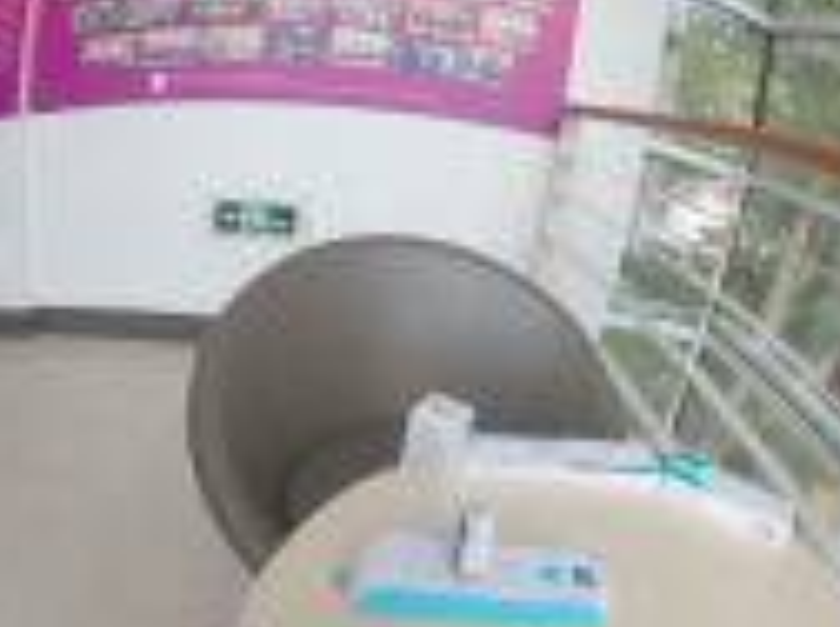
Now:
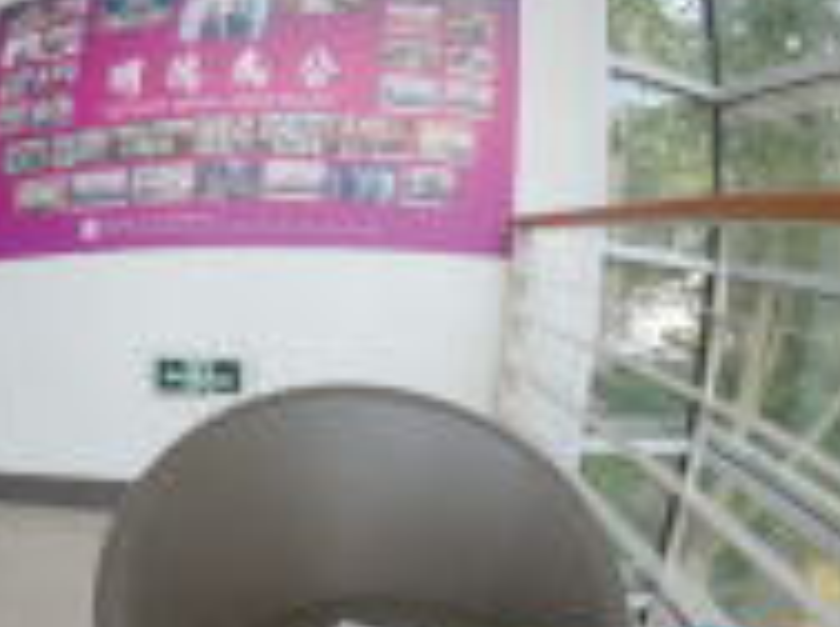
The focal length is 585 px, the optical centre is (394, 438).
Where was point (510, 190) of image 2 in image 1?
[563, 78]
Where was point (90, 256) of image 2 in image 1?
[156, 107]
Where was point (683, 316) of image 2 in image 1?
[722, 216]
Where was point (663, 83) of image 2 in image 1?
[721, 5]
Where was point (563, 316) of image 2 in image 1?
[601, 199]
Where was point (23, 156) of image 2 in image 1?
[92, 15]
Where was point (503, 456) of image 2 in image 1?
[536, 313]
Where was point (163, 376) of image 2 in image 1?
[221, 218]
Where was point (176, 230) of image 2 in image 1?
[243, 85]
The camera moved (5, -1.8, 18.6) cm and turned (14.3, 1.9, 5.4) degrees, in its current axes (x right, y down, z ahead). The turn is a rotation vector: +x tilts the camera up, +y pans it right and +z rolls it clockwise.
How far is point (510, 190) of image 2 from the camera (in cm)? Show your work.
Same point in image 1: (563, 78)
Lens distortion: too large to triangulate
Estimated depth ≈ 197.5 cm
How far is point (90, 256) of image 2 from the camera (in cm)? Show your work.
Same point in image 1: (156, 107)
Lens distortion: too large to triangulate
Estimated depth ≈ 189.5 cm
